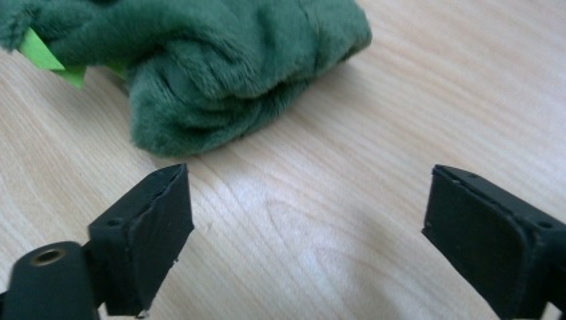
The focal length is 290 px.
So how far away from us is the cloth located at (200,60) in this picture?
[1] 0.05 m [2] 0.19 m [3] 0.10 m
3
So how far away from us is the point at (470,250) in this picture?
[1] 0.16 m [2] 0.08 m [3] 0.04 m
2
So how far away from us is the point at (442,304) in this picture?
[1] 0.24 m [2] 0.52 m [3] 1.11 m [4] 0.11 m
4
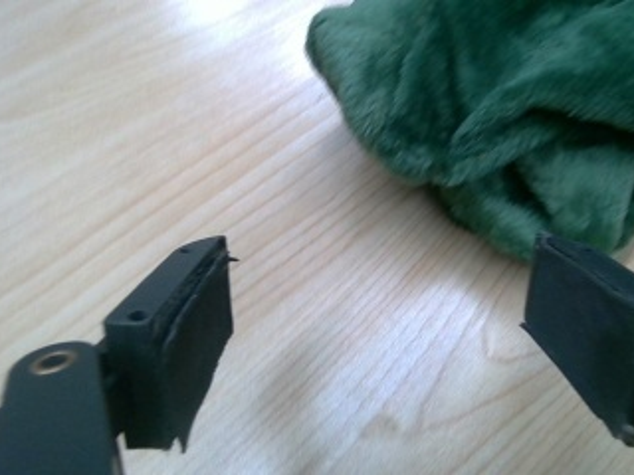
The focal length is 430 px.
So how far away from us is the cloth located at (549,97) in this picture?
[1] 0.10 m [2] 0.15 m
1
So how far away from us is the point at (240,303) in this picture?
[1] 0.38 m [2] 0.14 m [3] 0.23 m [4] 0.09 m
2
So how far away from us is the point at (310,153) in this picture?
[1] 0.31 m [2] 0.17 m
2
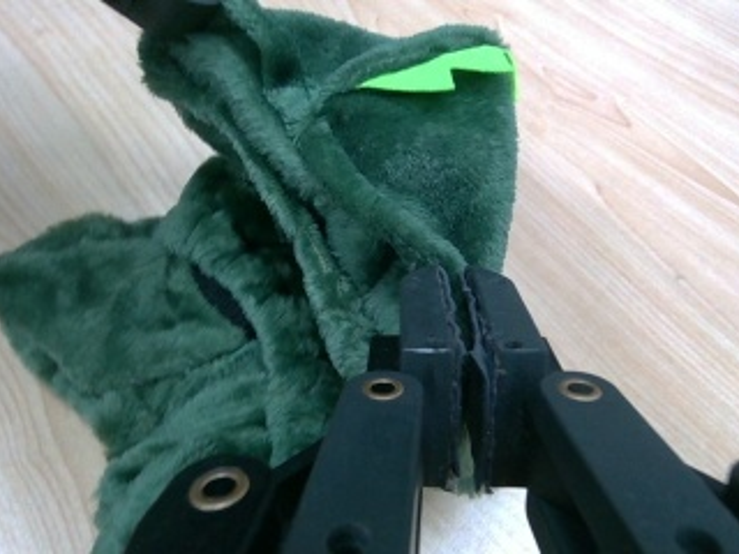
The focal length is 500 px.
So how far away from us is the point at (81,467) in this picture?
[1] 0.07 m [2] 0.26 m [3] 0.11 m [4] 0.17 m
4
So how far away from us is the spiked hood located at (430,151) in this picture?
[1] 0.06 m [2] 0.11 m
2
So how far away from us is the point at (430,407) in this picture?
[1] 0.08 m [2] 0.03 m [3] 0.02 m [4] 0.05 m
1
